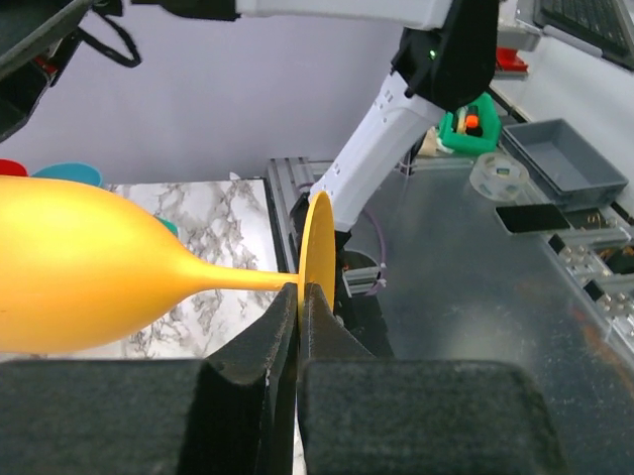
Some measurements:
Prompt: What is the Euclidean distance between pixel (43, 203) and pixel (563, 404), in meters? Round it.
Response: 0.64 m or so.

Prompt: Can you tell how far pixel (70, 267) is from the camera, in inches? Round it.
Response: Close to 6 in.

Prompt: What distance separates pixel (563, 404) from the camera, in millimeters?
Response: It's 535 mm away.

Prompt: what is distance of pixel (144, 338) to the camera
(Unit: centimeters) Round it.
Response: 53 cm or so.

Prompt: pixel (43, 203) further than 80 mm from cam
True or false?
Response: True.

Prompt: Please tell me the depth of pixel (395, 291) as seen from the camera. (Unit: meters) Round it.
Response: The depth is 0.64 m.

